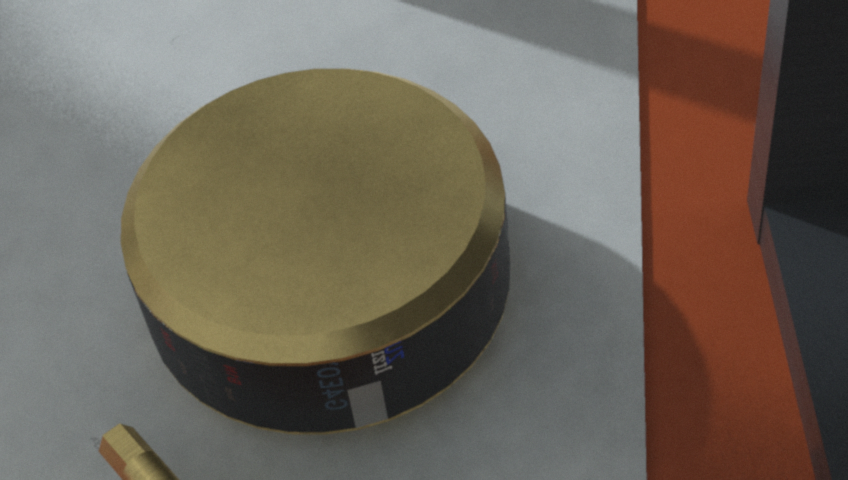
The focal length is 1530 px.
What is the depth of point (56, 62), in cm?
41.8
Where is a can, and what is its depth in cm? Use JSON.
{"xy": [320, 249], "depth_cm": 32.2}
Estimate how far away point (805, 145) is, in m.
0.334
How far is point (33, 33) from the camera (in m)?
0.427
